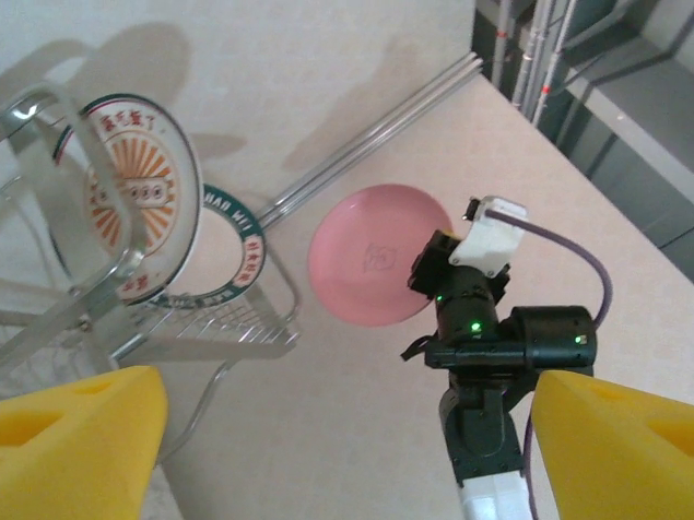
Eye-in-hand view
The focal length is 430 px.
Q1. The spot at pixel x=351, y=62 vs the spot at pixel x=532, y=47: is the first one nearer the camera? Format: JSON
A1. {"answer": true}

Q2. What distance is the spot at pixel x=659, y=472 from the camera at, in metres? No need to be exact. Format: JSON
A2. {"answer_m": 0.06}

Q3. Checking: how far is the spot at pixel x=682, y=311 from my camera right now, in metres? No need to be exact. Format: JSON
A3. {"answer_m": 0.67}

Q4. Identify whichever of the spot at pixel x=622, y=507 and the spot at pixel x=492, y=16 lies farther from the camera. Format: JSON
A4. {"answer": "spot at pixel x=492, y=16"}

Q5. Between the spot at pixel x=622, y=507 and the spot at pixel x=351, y=62, what's the distance, in metres? No need to be exact. Format: JSON
A5. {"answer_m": 0.70}

Q6. Guess how far the spot at pixel x=327, y=220 is from the lens. Measure in metres. No need to be exact. Format: JSON
A6. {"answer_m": 0.60}

